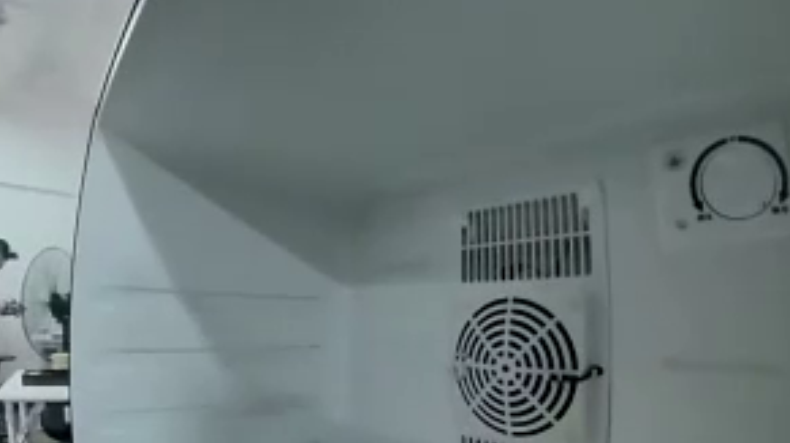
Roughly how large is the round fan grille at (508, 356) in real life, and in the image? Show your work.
True size: about 9.0 cm
Endpoints: (475, 307), (557, 428)
Size in the image = sqrt((557 - 475)^2 + (428 - 307)^2) = 146 px
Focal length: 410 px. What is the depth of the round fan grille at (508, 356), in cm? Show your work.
Depth = focal length * true size / size in the image = 410 * 9.0 / 146 = 25.3 cm
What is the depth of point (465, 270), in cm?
27.6
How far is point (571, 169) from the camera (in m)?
0.228
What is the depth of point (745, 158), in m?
0.165
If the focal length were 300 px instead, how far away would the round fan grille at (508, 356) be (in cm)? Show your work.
Depth = focal length * true size / size in the image = 300 * 9.0 / 146 = 18.5 cm
